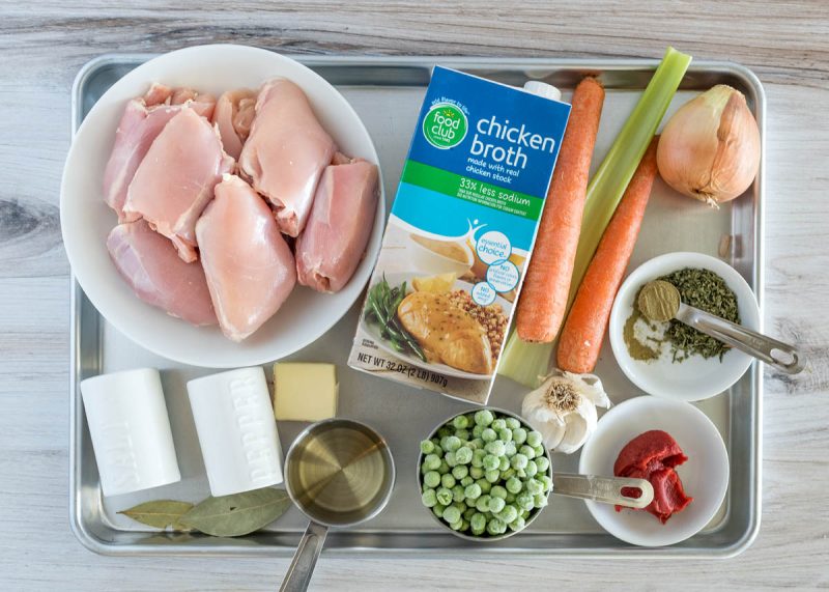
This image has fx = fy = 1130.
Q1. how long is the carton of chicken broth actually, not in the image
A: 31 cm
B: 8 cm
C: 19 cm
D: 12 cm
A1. C

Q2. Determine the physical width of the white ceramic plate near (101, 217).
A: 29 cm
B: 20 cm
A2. B

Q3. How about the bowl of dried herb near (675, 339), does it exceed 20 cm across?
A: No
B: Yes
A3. A

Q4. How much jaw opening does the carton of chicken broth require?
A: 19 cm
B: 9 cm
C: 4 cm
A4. B

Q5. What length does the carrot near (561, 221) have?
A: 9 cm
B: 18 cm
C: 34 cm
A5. B

